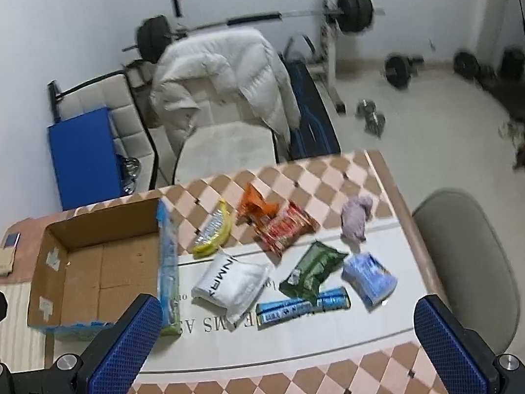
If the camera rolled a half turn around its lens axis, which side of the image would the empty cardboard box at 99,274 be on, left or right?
Right.
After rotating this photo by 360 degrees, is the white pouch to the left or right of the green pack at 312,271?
Left.
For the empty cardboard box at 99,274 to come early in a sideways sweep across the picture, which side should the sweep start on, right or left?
Left.
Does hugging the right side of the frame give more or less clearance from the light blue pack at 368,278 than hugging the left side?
Less.
